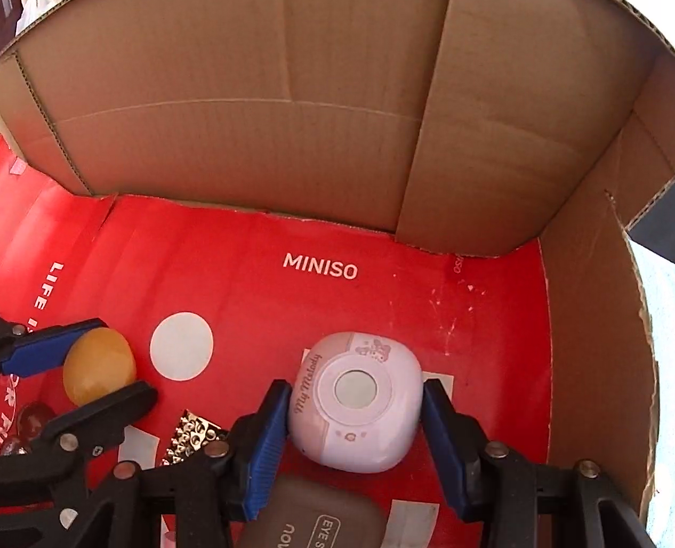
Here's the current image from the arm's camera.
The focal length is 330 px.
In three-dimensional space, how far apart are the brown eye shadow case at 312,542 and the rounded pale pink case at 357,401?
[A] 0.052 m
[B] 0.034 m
A
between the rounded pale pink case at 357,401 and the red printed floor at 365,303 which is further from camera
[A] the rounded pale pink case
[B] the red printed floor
B
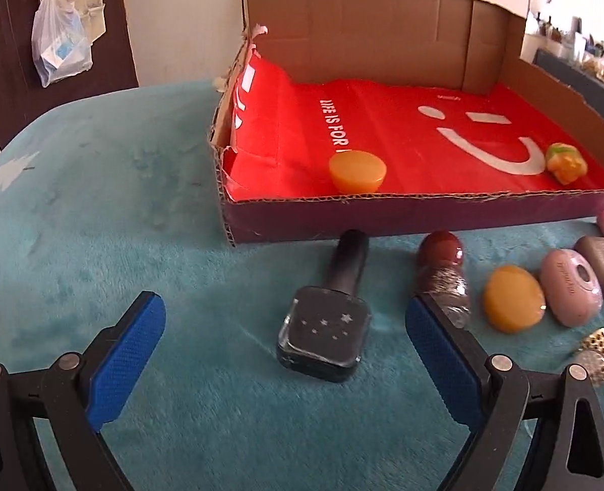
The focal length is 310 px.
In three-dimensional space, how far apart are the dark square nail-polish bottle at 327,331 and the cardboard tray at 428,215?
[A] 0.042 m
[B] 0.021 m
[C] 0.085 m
C
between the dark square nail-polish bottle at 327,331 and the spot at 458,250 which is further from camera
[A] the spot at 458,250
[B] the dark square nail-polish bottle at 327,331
A
